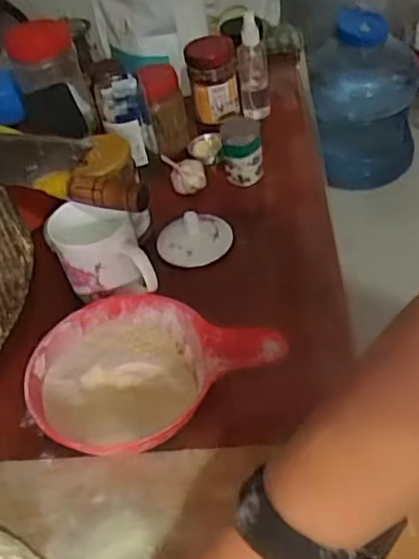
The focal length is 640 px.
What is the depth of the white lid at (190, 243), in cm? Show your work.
Endpoints: (156, 240), (234, 240)
Actual span ≈ 8.8 cm
Apparent span = 234 − 156 = 78 px
Distance from the camera = focal length × actual span ÷ apparent span = 640 × 8.8 ÷ 78 = 72.2 cm
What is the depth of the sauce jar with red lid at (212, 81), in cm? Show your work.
Endpoints: (200, 37), (217, 127)
Actual span ≈ 12.1 cm
Apparent span = √((217 − 200)² + (127 − 37)²) = 92 px
Distance from the camera = focal length × actual span ÷ apparent span = 640 × 12.1 ÷ 92 = 84.2 cm
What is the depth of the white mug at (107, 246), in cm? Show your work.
Endpoints: (47, 220), (157, 290)
Actual span ≈ 13.1 cm
Apparent span = √((157 − 47)² + (290 − 220)²) = 130 px
Distance from the camera = focal length × actual span ÷ apparent span = 640 × 13.1 ÷ 130 = 64.5 cm
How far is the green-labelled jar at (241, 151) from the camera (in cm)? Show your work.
Endpoints: (239, 115), (243, 187)
Actual span ≈ 8.8 cm
Apparent span = √((243 − 239)² + (187 − 115)²) = 72 px
Distance from the camera = focal length × actual span ÷ apparent span = 640 × 8.8 ÷ 72 = 78.2 cm
